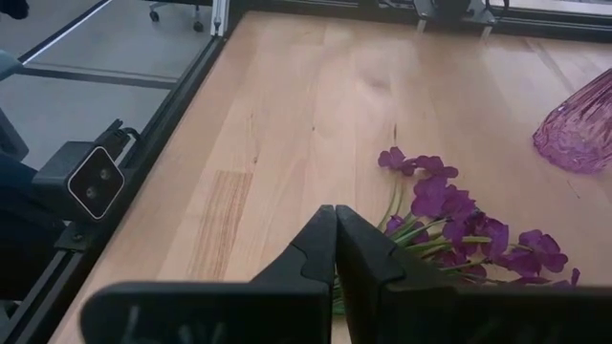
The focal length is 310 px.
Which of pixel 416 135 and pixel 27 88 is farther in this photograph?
pixel 27 88

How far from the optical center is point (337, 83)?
39.0cm

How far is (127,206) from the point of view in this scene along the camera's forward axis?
253 millimetres

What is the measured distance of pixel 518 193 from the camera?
283 mm

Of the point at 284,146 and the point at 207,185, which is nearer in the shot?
the point at 207,185

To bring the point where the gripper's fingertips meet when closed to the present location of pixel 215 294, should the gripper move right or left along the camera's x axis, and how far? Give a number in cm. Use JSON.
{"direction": "left", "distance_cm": 2.0}

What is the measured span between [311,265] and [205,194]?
0.220 metres

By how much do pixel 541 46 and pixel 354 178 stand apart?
0.438 m

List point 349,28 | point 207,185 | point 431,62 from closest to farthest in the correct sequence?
1. point 207,185
2. point 431,62
3. point 349,28

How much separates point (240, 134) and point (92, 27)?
2.453 meters

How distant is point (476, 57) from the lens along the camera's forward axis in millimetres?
452

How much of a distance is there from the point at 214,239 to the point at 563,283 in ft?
0.859

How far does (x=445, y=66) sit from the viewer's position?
1.415 ft

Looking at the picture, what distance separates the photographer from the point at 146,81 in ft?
5.554

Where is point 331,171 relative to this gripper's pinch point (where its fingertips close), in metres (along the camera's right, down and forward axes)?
(0.014, -0.017, 0.181)

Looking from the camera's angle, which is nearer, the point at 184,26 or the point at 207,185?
the point at 207,185

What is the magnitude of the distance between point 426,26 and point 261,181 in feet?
1.349

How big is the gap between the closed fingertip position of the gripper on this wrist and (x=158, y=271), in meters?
0.168

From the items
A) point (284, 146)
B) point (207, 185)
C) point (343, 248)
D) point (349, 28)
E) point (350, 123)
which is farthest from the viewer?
point (349, 28)

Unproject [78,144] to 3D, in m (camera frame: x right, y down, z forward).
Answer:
(-0.162, -0.018, 0.220)

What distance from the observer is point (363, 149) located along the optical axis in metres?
0.312

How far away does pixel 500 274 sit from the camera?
22.1cm

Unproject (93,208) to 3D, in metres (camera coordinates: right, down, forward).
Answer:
(-0.151, 0.027, 0.219)

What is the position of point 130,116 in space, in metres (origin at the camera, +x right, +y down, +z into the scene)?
(-0.843, -0.262, 1.491)

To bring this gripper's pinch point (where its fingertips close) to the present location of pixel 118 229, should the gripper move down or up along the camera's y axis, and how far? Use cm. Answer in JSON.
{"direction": "down", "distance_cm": 2.8}

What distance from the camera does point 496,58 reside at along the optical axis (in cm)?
45.3

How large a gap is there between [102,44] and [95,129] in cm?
88.1
